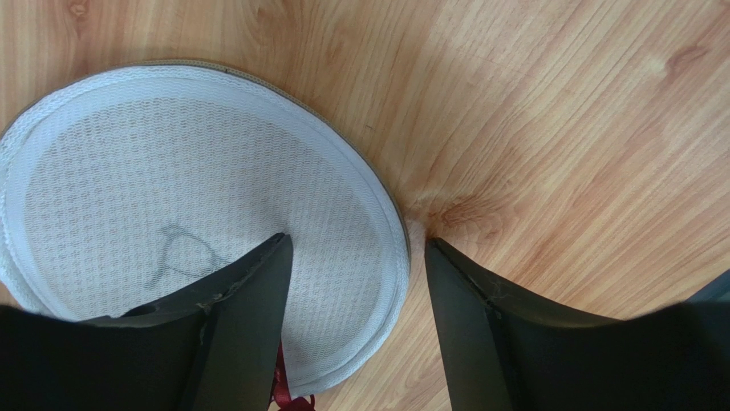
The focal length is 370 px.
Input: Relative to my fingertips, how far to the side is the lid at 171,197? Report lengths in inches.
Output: 3 inches to the left.
